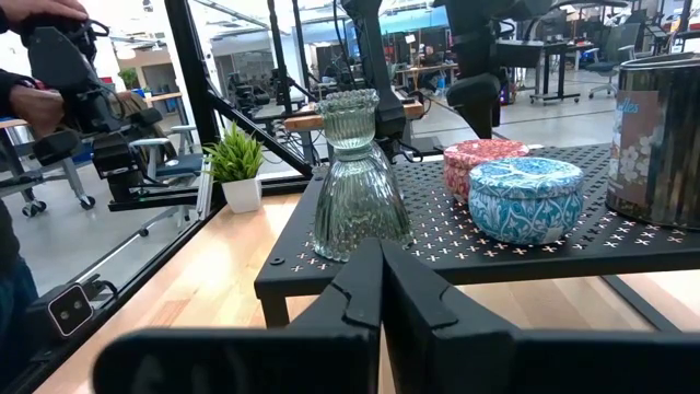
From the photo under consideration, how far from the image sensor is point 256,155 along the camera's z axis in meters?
0.672

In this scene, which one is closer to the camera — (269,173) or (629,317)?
(629,317)

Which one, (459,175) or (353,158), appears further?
(459,175)

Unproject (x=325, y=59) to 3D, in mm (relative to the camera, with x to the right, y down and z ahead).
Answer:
(-221, -1302, 3336)

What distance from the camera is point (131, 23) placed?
3.547 metres

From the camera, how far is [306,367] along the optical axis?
34 mm

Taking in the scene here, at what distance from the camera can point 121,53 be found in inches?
141.35

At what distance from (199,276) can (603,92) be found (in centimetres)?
460.8

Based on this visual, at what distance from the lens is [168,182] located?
0.792 meters

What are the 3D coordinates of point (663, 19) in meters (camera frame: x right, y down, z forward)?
(2.765, -1.573, 3.098)

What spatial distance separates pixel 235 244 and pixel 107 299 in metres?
0.181

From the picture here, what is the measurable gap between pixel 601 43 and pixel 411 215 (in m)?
4.231

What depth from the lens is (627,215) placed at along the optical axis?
0.705ft

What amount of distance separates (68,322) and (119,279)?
106mm

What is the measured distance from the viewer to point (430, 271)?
0.267 ft

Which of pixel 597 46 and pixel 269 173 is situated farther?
pixel 597 46

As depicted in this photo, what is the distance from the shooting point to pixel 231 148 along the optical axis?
0.652m
